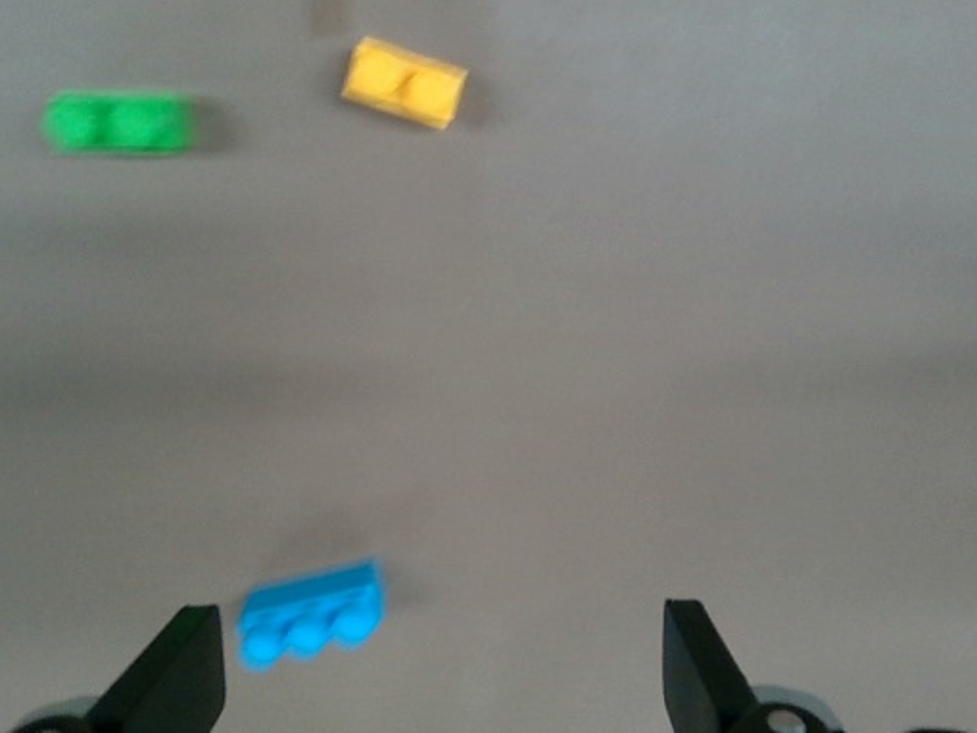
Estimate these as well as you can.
Any idea how wide the blue brick at (x=331, y=605) is in mm? Roughly is fine. Leave out the unit. 55
Any idea how wide the yellow block is in mm? Roughly is fine. Leave out the unit. 37
Depth-wise, which is further back, the green brick at (x=85, y=123) or the blue brick at (x=331, y=605)? blue brick
